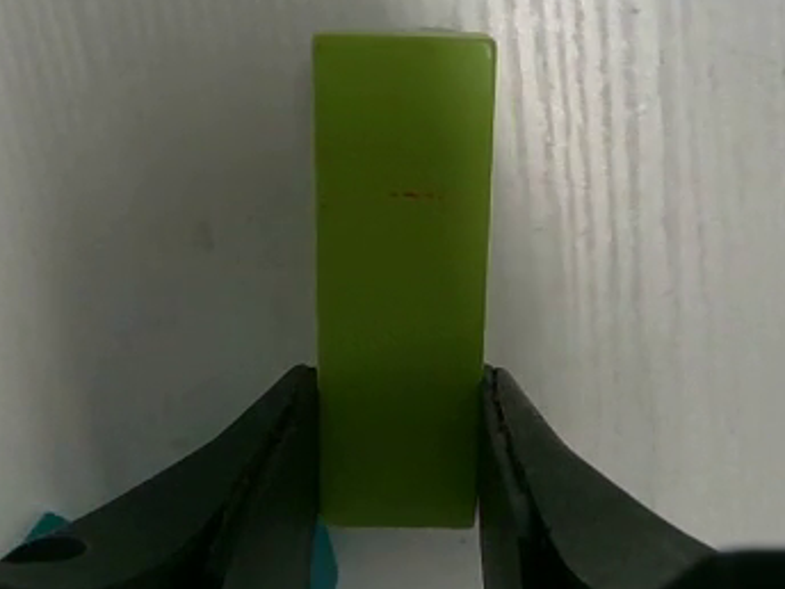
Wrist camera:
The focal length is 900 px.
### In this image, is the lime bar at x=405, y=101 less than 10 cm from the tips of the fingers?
yep

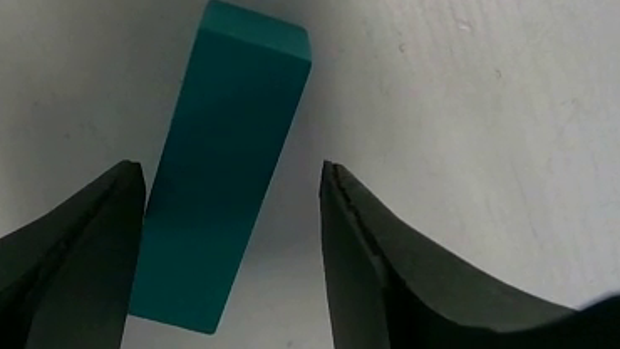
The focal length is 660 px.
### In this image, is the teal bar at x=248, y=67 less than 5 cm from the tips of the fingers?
yep

